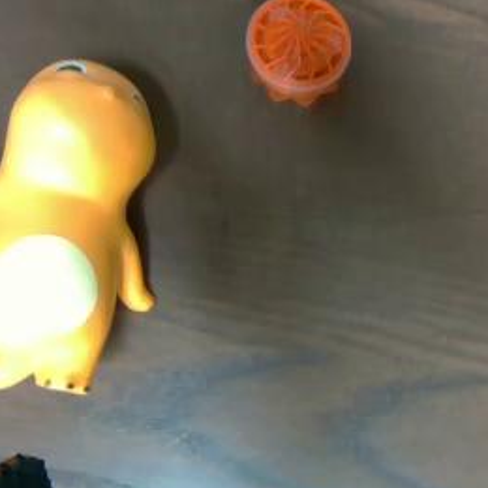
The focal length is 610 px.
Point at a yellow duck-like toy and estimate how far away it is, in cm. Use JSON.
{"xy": [45, 265], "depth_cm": 23.1}
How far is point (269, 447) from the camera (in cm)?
29.5
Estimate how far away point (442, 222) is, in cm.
32.1
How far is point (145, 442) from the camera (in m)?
0.288
